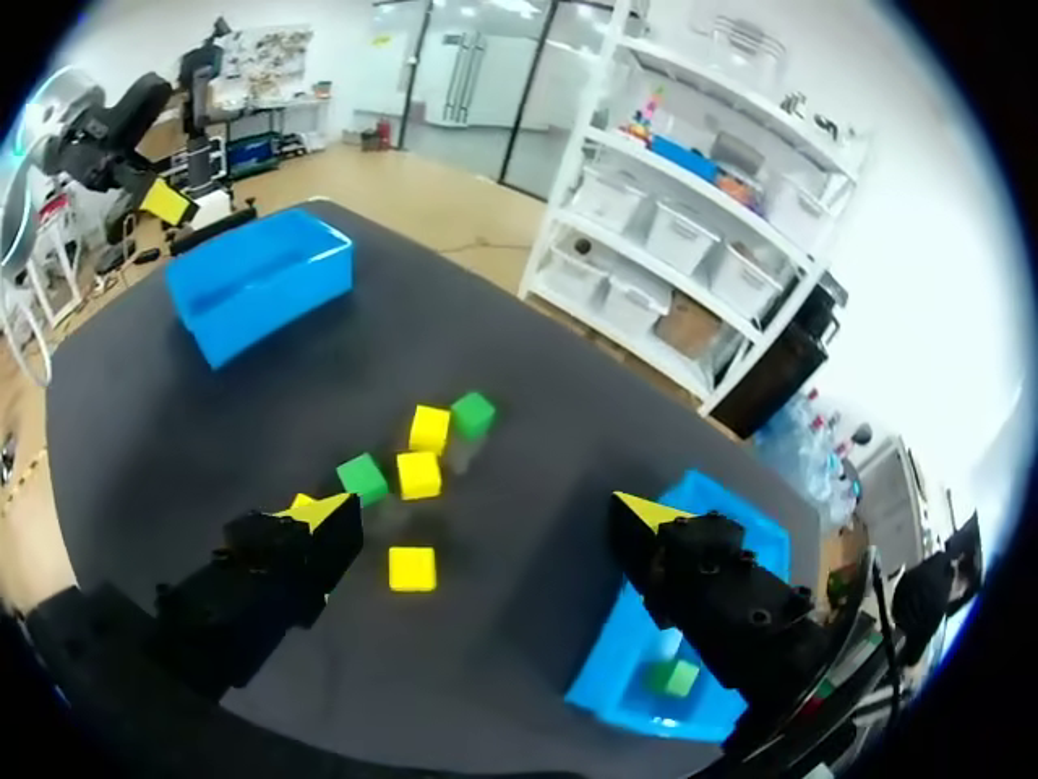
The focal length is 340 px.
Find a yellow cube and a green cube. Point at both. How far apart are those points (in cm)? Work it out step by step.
Yellow cube: pixel (412, 563), depth ≈ 20.6 cm
Green cube: pixel (474, 413), depth ≈ 30.7 cm
Gap in the image plane ≈ 10.3 cm
Depth gap = 30.7 - 20.6 = 10.1 cm
Straight-line distance = sqrt(gap in the image plane^2 + depth gap^2) = sqrt(10.3^2 + 10.1^2) = 14.4 cm
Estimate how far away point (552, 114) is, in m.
2.457
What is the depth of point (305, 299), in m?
0.353
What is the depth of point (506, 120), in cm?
270.1
